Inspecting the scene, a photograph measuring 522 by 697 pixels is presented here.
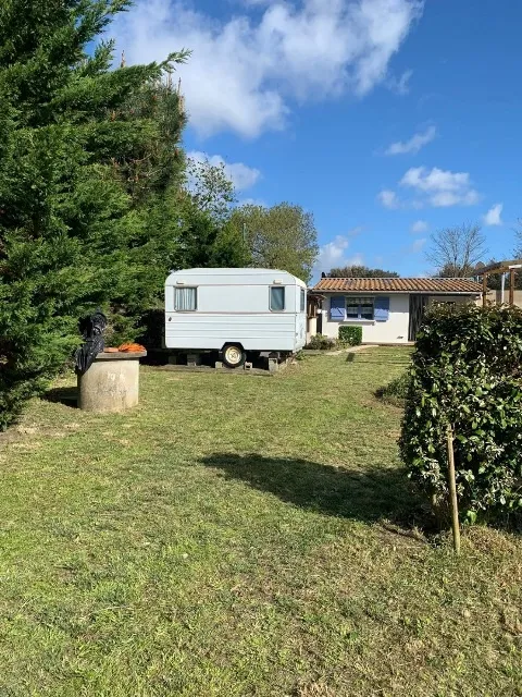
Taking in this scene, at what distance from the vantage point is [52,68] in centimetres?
557

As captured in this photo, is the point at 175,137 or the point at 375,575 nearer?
the point at 375,575

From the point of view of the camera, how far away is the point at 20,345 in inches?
205

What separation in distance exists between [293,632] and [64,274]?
405 cm

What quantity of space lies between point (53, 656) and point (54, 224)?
4.25 meters

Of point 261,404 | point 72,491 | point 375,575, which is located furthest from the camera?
point 261,404

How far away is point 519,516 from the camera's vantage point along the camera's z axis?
3.58 meters

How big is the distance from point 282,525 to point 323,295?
2075cm

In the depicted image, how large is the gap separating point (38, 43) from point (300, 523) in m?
5.39

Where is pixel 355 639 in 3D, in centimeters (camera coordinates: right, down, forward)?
(41, 126, 233)

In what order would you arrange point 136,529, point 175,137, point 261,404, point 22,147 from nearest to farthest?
point 136,529 → point 22,147 → point 261,404 → point 175,137

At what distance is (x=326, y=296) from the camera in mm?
23891

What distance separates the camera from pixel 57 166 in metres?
5.10

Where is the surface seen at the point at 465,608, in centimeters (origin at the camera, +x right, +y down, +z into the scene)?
(99, 125, 259)

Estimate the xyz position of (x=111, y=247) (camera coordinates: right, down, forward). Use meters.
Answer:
(-2.12, -1.42, 7.59)

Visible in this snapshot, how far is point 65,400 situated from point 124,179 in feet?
21.3

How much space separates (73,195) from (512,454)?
4937mm

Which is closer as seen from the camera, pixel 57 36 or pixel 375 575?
pixel 375 575

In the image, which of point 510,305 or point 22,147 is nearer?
point 510,305

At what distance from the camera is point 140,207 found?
40.8 feet

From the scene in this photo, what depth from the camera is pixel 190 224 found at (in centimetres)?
1645

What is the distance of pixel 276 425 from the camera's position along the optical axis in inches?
270

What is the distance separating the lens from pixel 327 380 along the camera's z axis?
11352mm
